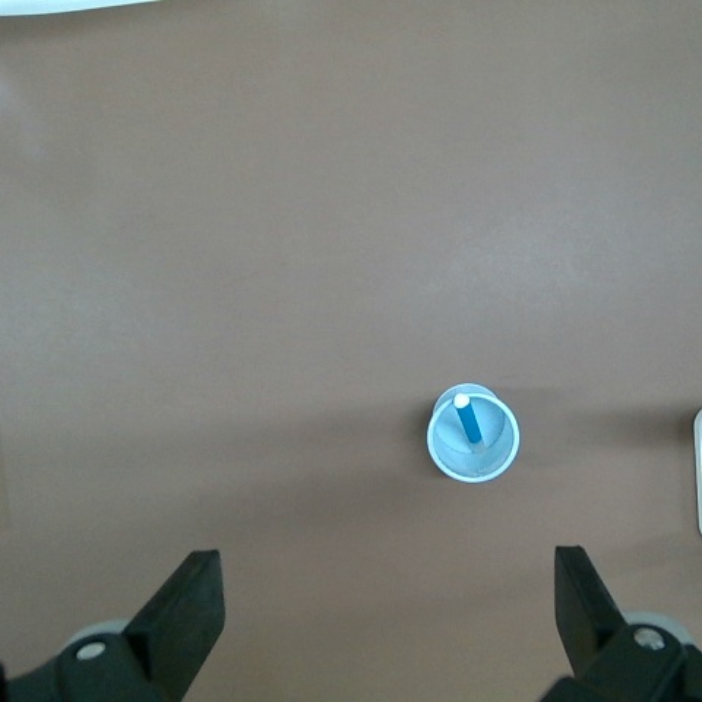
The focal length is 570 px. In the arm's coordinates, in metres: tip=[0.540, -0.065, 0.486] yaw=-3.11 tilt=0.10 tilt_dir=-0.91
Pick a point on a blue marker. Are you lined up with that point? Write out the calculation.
Blue marker: pixel (462, 402)
Going straight down, the gripper lands at: (438, 390)
Offset right in the image ≈ 0.027 m
Offset up in the image ≈ -0.002 m
Image right, in the arm's axes = (cos(yaw), sin(yaw)) = (cos(-3.11), sin(-3.11)) = (-1.000, -0.032)
Image up, in the arm's axes = (-sin(yaw), cos(yaw)) = (0.032, -1.000)
Move = offset right × image right + offset up × image up = 0.027 × (-1.000, -0.032) + (-0.002) × (0.032, -1.000) = (-0.027, 0.001) m
Goal = tip + move = (0.540, -0.065) + (-0.027, 0.001) = (0.513, -0.064) m
Length of the move = √((-0.027)² + 0.001²) = 0.027 m
Lined up (within 0.02 m)? 0.027 ≥ 0.02, so no
